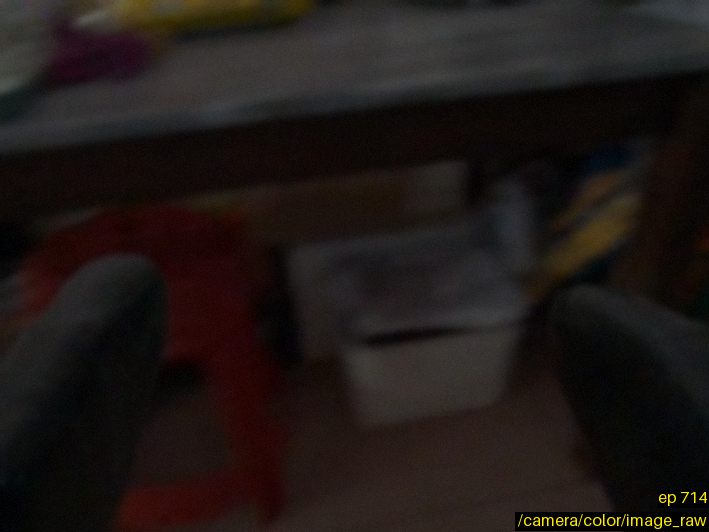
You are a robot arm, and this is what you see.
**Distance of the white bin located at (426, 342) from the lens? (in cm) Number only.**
99.3

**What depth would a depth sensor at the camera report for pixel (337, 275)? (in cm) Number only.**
107.0

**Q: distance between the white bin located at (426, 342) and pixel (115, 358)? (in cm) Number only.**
93.5

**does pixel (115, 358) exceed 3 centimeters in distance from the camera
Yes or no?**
yes

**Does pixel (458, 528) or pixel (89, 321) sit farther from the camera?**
pixel (458, 528)

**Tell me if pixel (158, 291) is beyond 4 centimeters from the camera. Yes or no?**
yes

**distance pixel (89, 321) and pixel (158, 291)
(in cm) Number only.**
2.0

